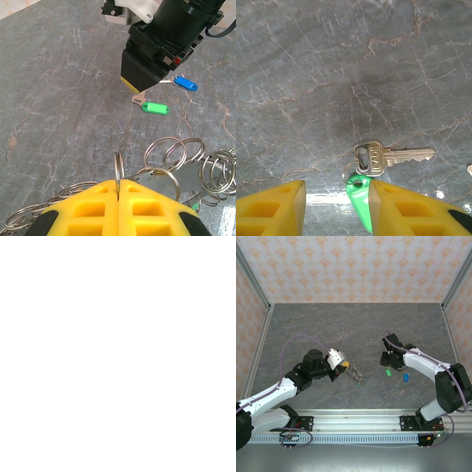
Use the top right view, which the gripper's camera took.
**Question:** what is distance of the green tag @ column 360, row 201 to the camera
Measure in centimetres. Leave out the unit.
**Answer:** 13.6

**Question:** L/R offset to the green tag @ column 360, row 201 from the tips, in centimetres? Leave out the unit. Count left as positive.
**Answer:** -1.7

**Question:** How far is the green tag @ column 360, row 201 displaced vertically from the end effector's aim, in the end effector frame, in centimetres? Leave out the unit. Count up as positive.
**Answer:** -4.1

